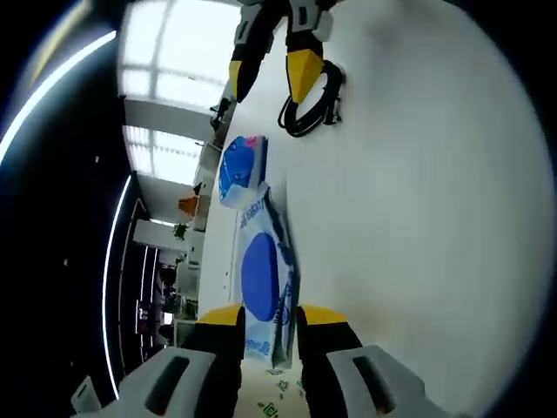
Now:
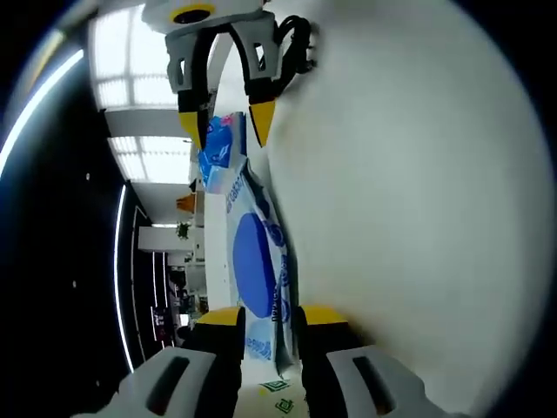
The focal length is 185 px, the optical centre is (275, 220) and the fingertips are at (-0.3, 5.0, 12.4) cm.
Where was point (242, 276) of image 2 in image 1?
[248, 286]
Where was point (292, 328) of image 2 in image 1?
[290, 329]
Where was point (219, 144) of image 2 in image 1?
[242, 164]
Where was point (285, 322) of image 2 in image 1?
[285, 324]
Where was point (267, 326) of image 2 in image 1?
[268, 328]
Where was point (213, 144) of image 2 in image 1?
[236, 163]
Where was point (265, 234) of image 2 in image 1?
[276, 254]
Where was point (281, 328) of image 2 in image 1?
[280, 329]
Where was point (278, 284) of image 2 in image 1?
[283, 294]
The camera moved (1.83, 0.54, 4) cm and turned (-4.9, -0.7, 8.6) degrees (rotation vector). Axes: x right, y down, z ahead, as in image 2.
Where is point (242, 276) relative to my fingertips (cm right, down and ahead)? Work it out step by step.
Same point in image 1: (248, 286)
Lens distortion: small
Without the rotation = (248, 286) rotated by (4.9, 0.7, -8.6) degrees = (260, 272)
Disparity in x = 260 - 242 = 18 px
Pixels from centre = 260 - 275 = -15 px
Depth = (focal length × move right - pixels from centre × move ahead) / disparity = (185 × 1.83 - (-15) × 4) / 18 = (338.55 - (-60)) / 18 = 398.55 / 18 = 22.1 cm
Right of the camera ≈ -4.2 cm
Down from the camera ≈ 7.0 cm
From the fingertips = (right, down, depth) - fingertips = (-4.2, 7.0, 22.1) - (-0.3, 5.0, 12.4) = (-3.9, 2.0, 9.7) cm
Between the fingers? no
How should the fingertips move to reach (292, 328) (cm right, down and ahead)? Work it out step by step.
Same point in image 1: (290, 329)
Lens distortion: too large to triangulate
Depth by eye ≈ 13.7 cm
Right of the camera ≈ 1.5 cm
Down from the camera ≈ 9.1 cm
From the fingertips = (right, down, depth) - fingertips = (1.5, 9.1, 13.7) - (-0.3, 5.0, 12.4) = (1.8, 4.1, 1.3) cm
Between the fingers? no
